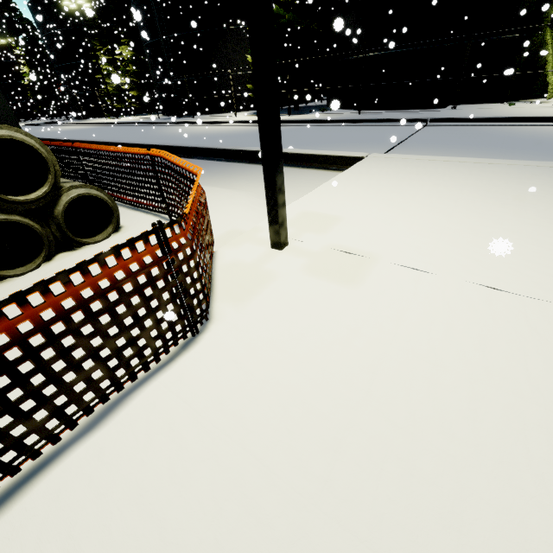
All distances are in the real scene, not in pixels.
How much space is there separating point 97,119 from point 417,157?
41928 millimetres

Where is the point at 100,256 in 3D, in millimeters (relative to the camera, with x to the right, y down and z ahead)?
(-1084, -125, 1704)

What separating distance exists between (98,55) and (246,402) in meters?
45.2

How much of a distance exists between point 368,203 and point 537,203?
2480mm

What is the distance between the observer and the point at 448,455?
5.22 feet

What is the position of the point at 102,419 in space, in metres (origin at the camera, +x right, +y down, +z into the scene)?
(-1.22, 1.00, 1.94)

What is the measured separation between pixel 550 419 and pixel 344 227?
295 cm

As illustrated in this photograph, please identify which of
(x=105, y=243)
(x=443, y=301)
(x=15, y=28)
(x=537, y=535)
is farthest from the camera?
(x=15, y=28)

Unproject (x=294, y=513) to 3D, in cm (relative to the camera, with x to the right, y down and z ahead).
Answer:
(9, 123, 144)

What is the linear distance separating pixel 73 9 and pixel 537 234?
160ft

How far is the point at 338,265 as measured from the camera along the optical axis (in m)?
3.28

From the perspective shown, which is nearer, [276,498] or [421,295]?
[276,498]

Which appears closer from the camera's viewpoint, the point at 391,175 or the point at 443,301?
the point at 443,301

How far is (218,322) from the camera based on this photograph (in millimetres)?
2650

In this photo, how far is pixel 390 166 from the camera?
21.5 feet

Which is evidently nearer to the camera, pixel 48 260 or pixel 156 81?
pixel 48 260

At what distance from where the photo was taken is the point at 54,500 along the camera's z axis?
1564 millimetres

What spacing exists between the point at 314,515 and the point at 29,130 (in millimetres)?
42618

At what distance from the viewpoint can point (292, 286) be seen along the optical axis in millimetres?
3004

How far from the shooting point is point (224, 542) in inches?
53.8

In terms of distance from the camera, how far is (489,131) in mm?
10266

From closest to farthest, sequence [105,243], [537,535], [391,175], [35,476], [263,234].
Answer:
[537,535]
[35,476]
[263,234]
[105,243]
[391,175]

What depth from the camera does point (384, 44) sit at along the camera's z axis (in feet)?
53.3
